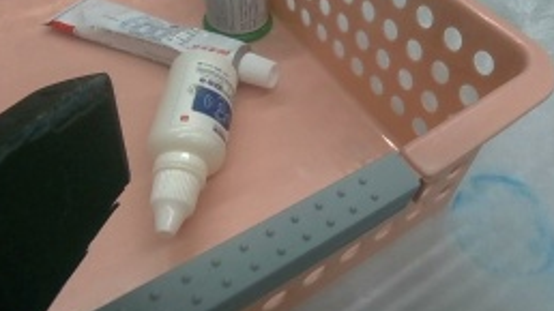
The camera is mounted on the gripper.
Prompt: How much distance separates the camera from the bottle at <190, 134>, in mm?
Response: Around 179 mm.

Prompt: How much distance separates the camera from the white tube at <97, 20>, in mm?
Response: Around 243 mm.

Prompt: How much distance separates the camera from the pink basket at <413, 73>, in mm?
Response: Around 191 mm.

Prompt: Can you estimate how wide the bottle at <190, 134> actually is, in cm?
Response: The bottle at <190, 134>: about 2.8 cm.

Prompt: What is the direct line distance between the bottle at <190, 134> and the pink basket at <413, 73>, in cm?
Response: I'd say 9.2 cm.

